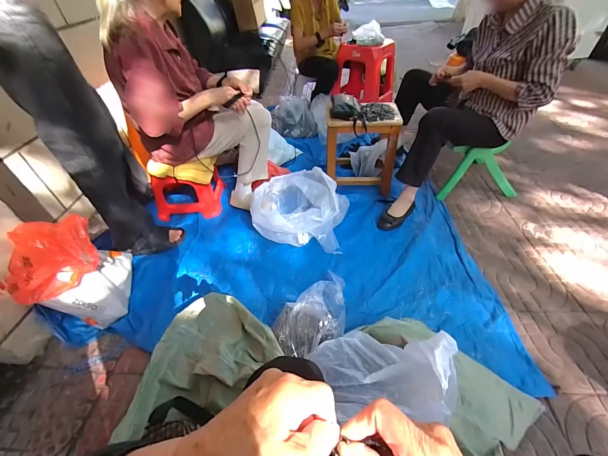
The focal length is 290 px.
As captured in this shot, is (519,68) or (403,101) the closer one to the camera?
(519,68)

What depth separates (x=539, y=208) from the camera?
1301 millimetres

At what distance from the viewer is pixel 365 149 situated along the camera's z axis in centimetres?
141.6

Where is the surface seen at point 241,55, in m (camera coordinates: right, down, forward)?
(-0.494, -1.365, 2.274)

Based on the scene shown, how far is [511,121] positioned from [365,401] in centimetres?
114.9

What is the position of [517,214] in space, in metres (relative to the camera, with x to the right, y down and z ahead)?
(0.945, -0.058, 1.283)

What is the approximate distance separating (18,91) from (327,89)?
1.800 metres

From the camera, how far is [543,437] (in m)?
0.694

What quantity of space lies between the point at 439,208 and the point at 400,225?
0.227 m

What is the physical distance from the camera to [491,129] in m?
1.158

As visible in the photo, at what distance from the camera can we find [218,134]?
120.7cm

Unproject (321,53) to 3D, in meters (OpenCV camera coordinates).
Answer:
(0.123, -1.229, 2.027)

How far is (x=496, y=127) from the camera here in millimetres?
1145

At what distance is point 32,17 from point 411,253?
4.423ft

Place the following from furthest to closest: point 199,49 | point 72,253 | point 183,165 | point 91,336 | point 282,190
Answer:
point 199,49
point 282,190
point 183,165
point 91,336
point 72,253

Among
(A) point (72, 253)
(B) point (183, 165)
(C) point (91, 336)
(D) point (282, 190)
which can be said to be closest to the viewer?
(A) point (72, 253)

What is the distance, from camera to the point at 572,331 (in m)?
0.858

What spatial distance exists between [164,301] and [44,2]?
4.216ft

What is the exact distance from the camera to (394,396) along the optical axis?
0.610 m

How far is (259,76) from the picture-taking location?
2272 mm

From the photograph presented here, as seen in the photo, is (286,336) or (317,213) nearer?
(286,336)

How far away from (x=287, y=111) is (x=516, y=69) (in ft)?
3.946
